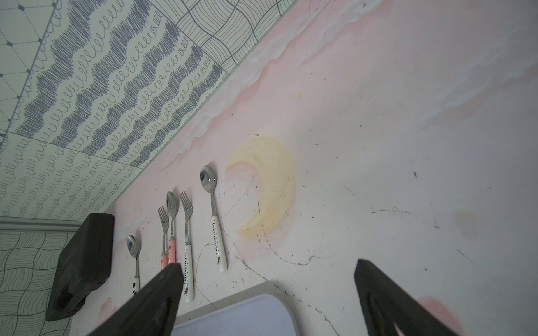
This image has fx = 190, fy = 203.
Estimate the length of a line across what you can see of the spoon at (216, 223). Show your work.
Physical size ~ 17.2 cm
Edges: (205, 165), (226, 269)
Size in pixels = sqrt((226 - 205)**2 + (269 - 165)**2) = 106 px
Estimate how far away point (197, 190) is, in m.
0.385
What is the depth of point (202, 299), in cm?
29.3
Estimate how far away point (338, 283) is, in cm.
19.3
